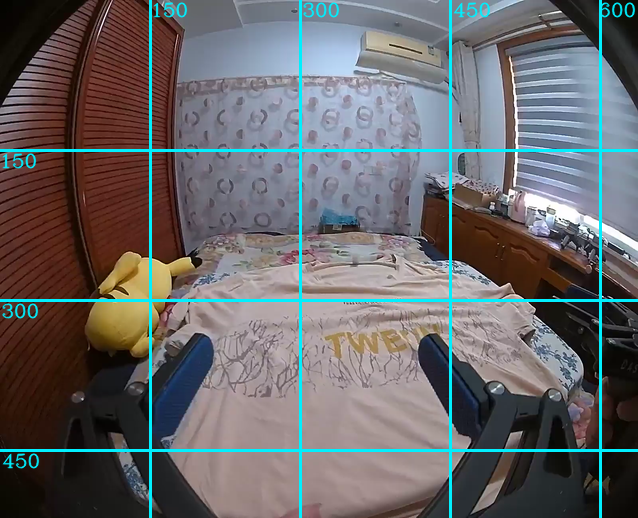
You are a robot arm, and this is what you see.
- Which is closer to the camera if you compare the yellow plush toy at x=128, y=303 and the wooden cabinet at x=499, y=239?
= yellow plush toy
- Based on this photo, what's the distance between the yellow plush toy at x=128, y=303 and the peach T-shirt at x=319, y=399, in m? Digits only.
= 0.63
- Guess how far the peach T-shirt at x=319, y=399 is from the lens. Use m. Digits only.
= 0.24
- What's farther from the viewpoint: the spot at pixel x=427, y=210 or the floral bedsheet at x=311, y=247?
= spot at pixel x=427, y=210
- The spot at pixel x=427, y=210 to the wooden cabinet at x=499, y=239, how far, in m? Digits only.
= 1.03
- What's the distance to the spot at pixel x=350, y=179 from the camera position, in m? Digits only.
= 2.15
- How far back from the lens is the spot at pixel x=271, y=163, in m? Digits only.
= 2.01
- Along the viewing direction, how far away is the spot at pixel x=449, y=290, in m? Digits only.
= 0.45
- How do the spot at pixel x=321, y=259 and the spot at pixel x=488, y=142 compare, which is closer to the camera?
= spot at pixel x=321, y=259
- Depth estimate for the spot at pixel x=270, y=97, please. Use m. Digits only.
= 1.76
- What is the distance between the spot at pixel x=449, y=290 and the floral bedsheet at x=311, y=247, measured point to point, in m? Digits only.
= 1.05
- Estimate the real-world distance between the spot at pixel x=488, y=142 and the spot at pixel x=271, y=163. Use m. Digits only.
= 2.02
